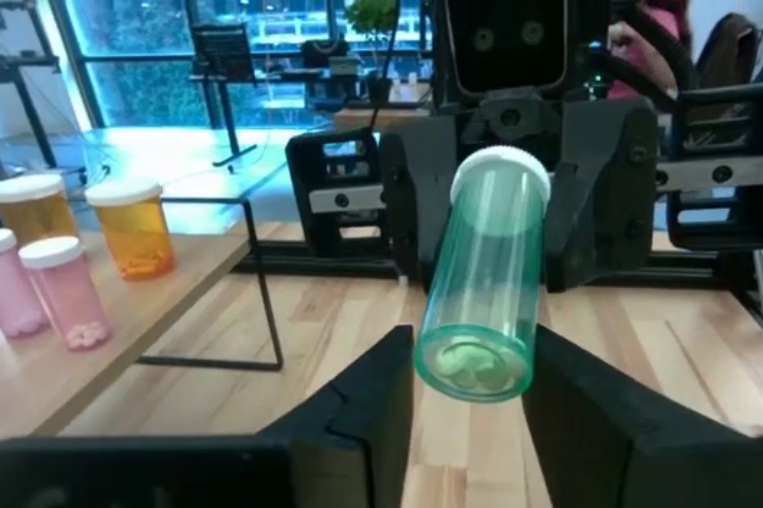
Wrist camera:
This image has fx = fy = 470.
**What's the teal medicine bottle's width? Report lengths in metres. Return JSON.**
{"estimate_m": 0.022}

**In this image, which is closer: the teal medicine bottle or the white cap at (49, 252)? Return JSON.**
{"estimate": "teal medicine bottle"}

